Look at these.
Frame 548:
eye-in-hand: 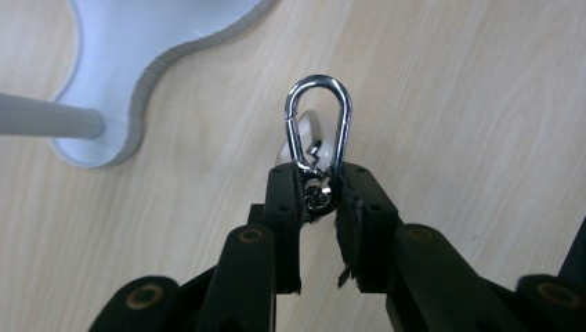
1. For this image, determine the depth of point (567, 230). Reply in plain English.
Point (567, 230) sits about 196mm away.
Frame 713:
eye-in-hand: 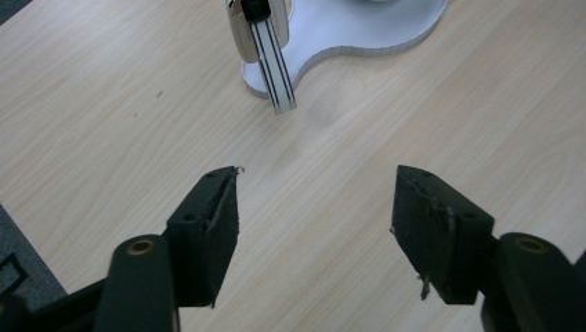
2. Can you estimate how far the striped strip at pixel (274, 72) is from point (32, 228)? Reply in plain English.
I get 288mm.
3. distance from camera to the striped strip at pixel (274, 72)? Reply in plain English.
The striped strip at pixel (274, 72) sits about 215mm away.
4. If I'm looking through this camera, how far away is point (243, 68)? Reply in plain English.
304mm or so.
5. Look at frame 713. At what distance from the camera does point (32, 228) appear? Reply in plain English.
Close to 295mm.
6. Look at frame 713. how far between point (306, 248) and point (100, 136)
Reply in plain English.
It's about 241mm.
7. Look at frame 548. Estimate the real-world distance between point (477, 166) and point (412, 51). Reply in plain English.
Straight line: 87mm.
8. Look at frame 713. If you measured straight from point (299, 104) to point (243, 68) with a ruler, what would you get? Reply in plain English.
approx 67mm
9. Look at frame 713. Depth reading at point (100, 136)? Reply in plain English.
About 310mm.
